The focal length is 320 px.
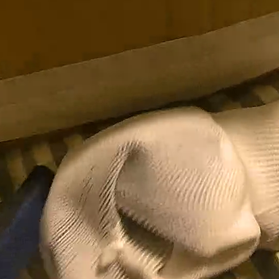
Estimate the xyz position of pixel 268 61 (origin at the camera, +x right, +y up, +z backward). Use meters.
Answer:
(0.053, 0.031, -0.122)

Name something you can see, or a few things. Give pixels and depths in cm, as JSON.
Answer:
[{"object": "cardboard box", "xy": [99, 19], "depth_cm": 8.0}, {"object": "white sock", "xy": [177, 196], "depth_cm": 7.6}]

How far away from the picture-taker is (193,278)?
0.08 metres

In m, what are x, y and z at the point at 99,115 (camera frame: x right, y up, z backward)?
(-0.016, 0.009, -0.128)

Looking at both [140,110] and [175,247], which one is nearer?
[175,247]

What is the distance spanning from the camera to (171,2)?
7.9cm

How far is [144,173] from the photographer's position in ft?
0.26

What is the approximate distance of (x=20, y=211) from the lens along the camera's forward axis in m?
0.09

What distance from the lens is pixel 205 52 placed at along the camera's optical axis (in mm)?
104

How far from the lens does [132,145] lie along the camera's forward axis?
81 mm

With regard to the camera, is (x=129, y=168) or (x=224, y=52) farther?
(x=224, y=52)

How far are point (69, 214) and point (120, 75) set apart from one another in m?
0.05

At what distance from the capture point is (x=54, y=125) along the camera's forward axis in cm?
12.8

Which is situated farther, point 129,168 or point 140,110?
point 140,110

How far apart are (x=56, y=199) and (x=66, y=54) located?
0.137 feet

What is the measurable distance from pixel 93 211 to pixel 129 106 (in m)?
0.05

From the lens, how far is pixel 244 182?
0.09 meters

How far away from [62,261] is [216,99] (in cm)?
9.8
